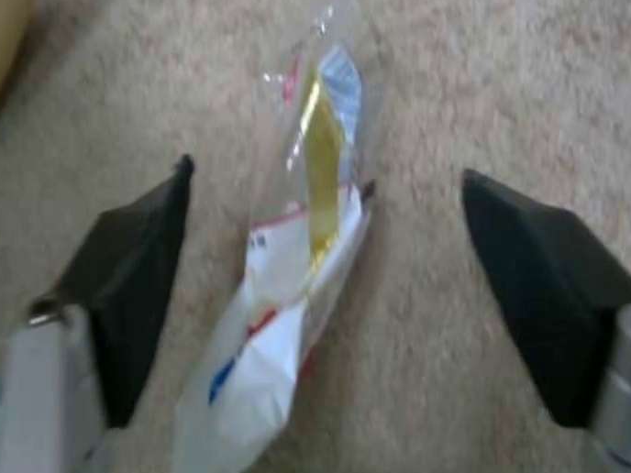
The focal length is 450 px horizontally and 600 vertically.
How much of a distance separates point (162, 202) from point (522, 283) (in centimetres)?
8.3

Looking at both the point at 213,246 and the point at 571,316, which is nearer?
the point at 571,316

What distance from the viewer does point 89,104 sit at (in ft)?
0.562

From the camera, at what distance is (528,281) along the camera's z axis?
9.8cm

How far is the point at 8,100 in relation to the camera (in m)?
0.174

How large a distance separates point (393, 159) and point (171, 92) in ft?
0.286

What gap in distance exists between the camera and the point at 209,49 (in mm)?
174

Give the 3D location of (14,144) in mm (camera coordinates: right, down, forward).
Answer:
(-119, -27, 169)

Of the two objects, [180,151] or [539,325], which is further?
[180,151]

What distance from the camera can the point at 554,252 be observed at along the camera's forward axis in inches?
3.63

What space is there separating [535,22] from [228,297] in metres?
0.136

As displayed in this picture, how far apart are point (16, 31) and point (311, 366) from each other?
0.469 feet

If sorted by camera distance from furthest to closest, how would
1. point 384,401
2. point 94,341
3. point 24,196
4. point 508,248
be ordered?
point 24,196 > point 384,401 > point 508,248 > point 94,341

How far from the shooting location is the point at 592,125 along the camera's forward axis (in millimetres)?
155

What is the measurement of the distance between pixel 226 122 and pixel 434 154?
7.6cm

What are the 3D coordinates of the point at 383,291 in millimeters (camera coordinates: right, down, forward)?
(21, 13, 144)

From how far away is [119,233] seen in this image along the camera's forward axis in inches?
3.72

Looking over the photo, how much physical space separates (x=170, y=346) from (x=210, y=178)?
4.6 centimetres

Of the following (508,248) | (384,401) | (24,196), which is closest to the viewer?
(508,248)

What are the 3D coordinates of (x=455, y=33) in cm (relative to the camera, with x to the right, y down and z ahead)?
(5.3, -5.8, 17.0)

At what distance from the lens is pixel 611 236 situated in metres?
0.143

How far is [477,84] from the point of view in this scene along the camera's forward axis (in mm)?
163

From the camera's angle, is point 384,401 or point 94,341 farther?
point 384,401
